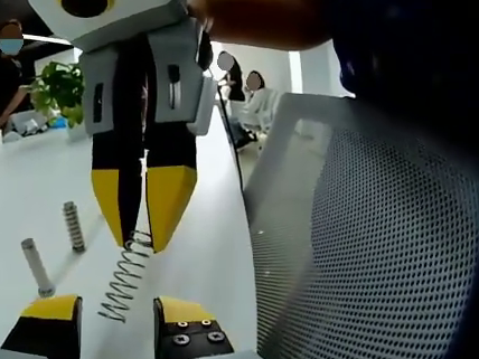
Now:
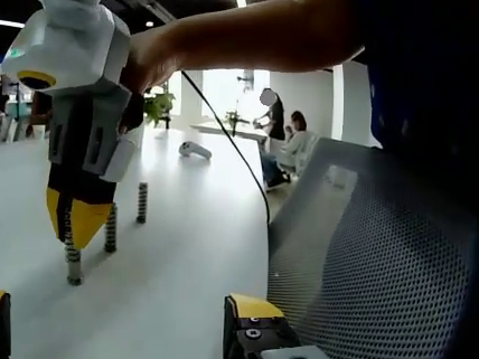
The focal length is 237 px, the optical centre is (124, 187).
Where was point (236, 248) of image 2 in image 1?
[212, 222]
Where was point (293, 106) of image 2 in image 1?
[250, 66]
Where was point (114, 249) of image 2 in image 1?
[83, 250]
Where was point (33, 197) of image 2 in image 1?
out of view
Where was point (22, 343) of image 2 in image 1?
out of view
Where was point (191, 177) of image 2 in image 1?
hidden
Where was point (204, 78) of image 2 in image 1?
hidden
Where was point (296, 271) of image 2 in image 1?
[280, 236]
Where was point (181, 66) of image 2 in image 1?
moved
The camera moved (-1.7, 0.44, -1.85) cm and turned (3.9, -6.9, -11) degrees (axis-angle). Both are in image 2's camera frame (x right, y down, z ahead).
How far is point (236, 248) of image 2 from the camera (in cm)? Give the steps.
In image 1: (212, 222)
Lens distortion: too large to triangulate
Estimated depth ~ 27.4 cm
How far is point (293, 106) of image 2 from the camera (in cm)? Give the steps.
In image 1: (250, 66)
Lens distortion: too large to triangulate
Estimated depth ~ 338.1 cm
